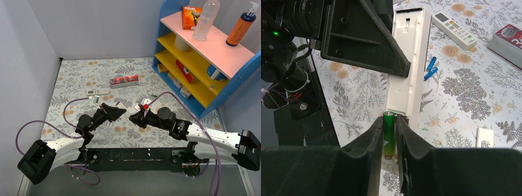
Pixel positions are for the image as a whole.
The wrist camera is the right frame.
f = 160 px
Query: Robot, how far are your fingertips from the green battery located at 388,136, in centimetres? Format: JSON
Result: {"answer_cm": 1.5}
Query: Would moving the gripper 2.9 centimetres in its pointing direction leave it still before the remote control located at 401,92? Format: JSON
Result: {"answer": false}
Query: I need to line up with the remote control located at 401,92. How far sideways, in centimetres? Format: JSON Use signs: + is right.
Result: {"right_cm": 1.0}
